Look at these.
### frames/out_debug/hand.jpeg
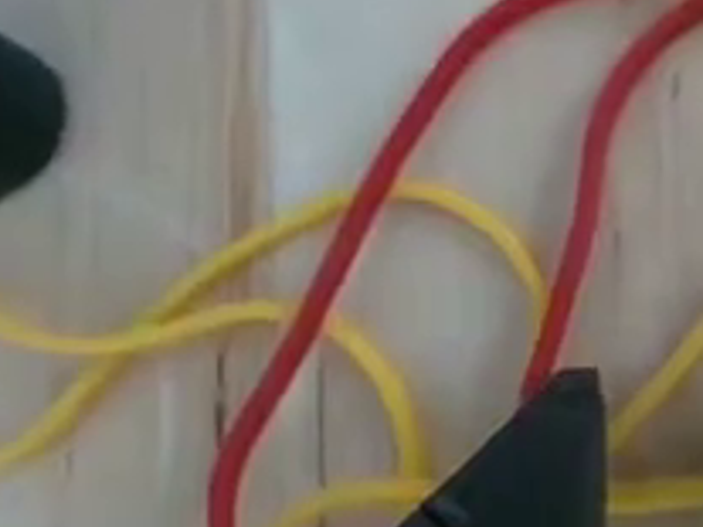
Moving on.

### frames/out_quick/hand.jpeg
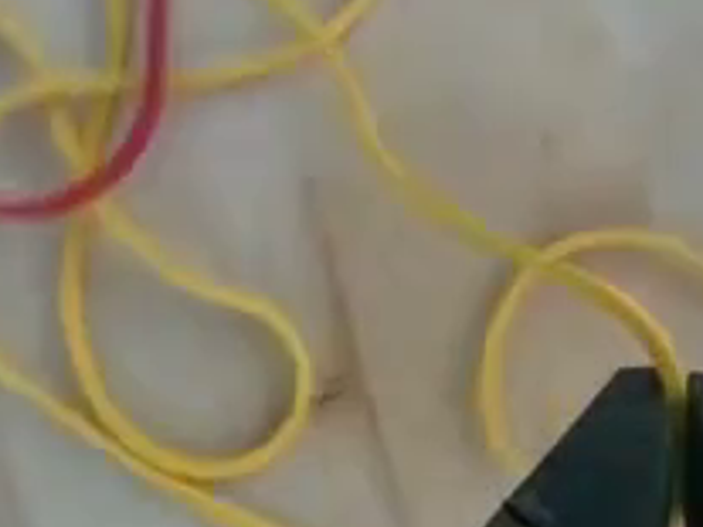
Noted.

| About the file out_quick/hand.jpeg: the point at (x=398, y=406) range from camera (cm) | 15 |
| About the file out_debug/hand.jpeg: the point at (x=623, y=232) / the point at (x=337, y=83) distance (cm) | 4 |
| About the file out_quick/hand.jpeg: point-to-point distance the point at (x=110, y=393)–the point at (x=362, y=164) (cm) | 4 |
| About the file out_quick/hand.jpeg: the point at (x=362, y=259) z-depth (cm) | 15 |
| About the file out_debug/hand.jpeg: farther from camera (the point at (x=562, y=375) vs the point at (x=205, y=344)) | point at (x=205, y=344) |
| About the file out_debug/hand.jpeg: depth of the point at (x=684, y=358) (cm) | 11 |
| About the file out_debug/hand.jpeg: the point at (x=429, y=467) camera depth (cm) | 12 |
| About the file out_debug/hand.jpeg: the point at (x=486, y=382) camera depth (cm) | 11 |
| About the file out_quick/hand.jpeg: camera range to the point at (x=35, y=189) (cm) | 15 |
